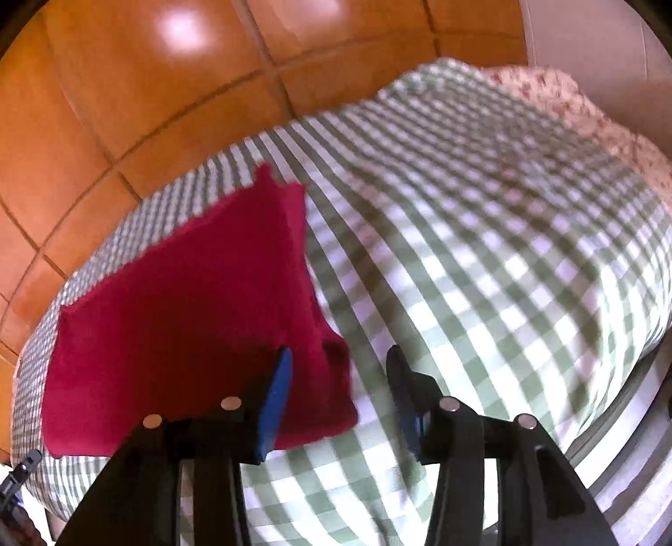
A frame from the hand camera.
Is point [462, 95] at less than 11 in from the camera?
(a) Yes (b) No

b

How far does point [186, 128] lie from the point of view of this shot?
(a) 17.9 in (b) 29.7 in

a

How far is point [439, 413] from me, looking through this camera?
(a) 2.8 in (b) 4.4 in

a

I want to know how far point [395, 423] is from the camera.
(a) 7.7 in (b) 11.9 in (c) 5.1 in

c

